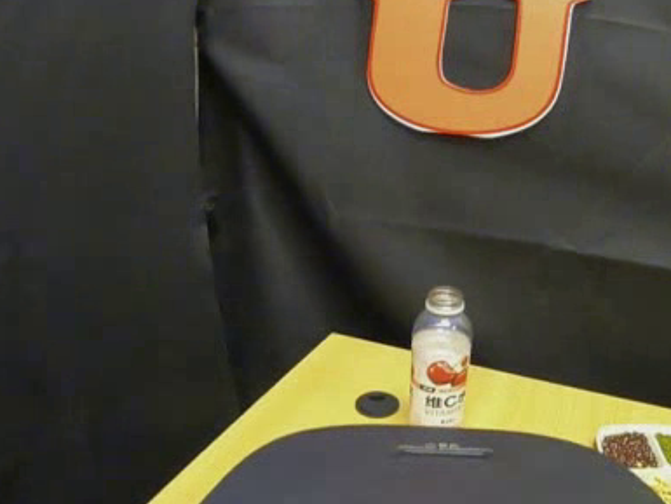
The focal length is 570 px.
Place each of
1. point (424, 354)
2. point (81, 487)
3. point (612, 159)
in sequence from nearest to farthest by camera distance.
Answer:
point (424, 354) → point (612, 159) → point (81, 487)

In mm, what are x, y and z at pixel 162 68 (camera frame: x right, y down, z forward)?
(-274, -324, 789)

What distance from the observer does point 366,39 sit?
756 mm

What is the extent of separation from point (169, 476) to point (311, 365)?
46.6 centimetres

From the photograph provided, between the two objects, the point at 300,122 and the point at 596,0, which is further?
the point at 300,122

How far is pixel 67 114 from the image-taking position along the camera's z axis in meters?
0.707

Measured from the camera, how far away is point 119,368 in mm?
840

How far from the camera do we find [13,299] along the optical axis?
0.701 metres

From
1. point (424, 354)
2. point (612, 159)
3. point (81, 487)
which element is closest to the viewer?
point (424, 354)

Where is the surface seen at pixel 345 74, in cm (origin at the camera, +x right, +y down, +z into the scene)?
(0.3, -29.5, 77.7)

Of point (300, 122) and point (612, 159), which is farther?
point (300, 122)

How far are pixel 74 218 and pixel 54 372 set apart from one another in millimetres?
256

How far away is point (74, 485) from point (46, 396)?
19.2cm

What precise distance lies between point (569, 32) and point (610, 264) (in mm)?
360

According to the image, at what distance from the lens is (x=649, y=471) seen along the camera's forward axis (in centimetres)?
44.8

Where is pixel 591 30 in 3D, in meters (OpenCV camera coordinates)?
(0.305, -0.347, 0.623)

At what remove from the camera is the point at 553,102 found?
667 mm

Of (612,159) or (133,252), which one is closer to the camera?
(612,159)

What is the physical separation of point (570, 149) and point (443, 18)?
0.271 metres

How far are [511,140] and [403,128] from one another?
0.151 m

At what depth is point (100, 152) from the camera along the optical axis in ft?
2.485

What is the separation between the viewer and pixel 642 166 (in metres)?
0.632

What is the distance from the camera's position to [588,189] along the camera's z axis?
667 mm
